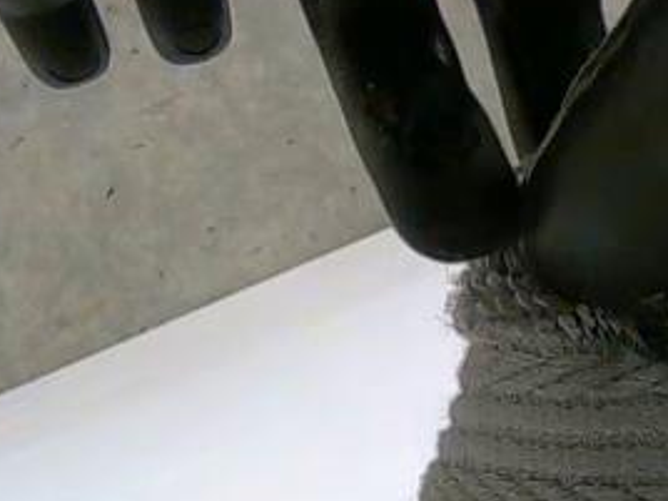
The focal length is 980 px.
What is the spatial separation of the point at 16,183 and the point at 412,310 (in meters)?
0.297

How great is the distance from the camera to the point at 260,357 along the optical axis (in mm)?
590

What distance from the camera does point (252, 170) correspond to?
73.4 cm

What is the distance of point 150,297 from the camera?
730 millimetres

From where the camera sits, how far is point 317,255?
0.755 meters

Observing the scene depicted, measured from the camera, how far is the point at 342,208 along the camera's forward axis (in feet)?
2.479

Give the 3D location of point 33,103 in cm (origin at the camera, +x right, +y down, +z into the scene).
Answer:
(-19.5, -9.6, 69.3)

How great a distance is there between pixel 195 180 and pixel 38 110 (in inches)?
4.34

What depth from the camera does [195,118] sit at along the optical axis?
2.359ft

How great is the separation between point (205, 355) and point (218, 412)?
101mm

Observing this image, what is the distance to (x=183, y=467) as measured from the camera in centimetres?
47.7

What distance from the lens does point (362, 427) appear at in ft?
1.456

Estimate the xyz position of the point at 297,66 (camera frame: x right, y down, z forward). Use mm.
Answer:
(-24, -132, 731)

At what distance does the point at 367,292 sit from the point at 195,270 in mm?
160

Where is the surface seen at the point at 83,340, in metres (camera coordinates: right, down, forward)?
(-0.174, 0.065, 0.722)

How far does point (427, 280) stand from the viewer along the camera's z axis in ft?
1.995

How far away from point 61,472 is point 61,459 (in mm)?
17
